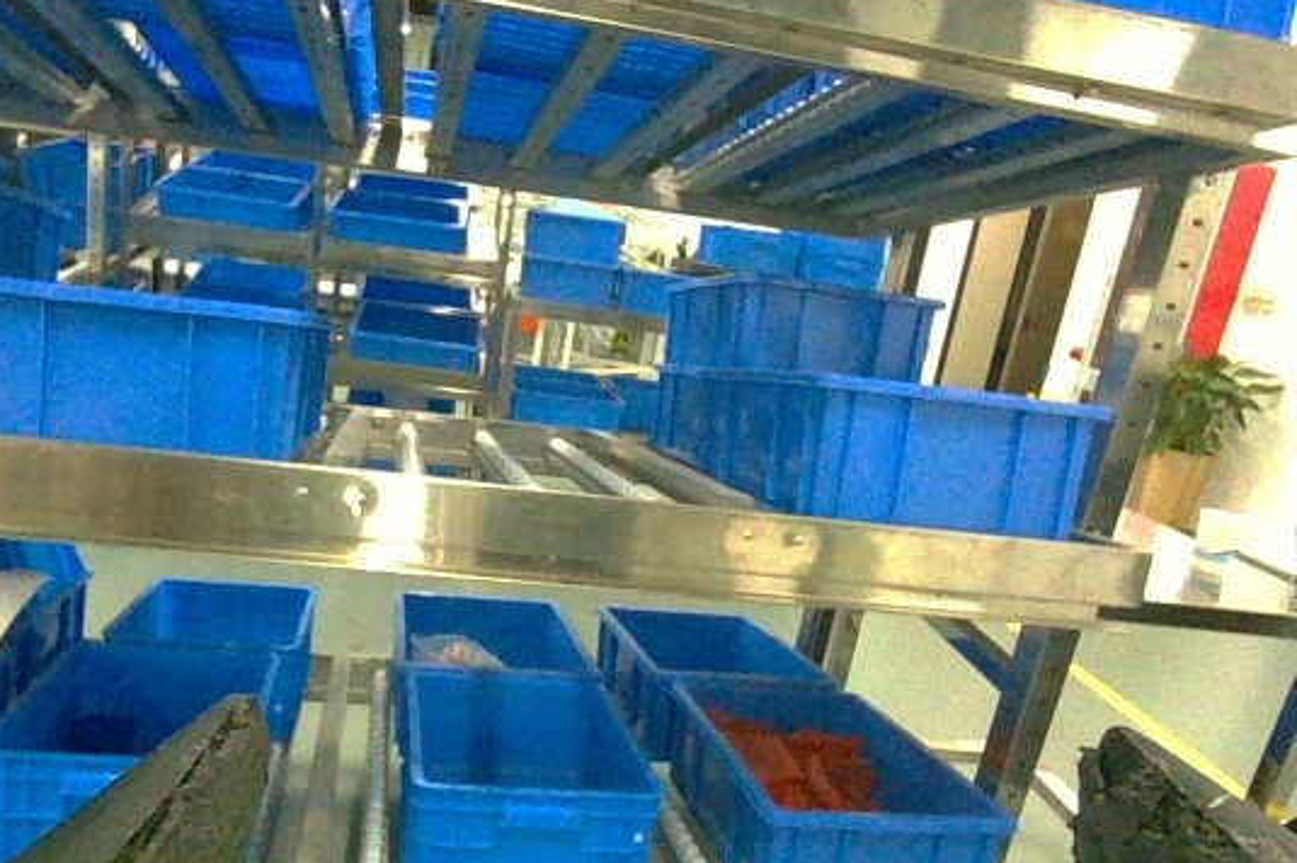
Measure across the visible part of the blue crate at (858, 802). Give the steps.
Actual size ≈ 46.0 cm
Edges: (683, 798), (1001, 807)
Apparent size = √((1001 - 683)² + (807 - 798)²) = 318 px
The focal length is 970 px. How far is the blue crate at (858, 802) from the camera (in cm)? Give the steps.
Distance from the camera = focal length · actual size / apparent size = 970 · 46.0 / 318 = 140.3 cm
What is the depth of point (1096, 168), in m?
1.295
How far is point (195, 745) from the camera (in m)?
0.091
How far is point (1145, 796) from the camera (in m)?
0.083
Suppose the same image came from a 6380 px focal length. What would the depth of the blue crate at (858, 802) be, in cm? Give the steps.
Distance from the camera = focal length · actual size / apparent size = 6380 · 46.0 / 318 = 922.9 cm
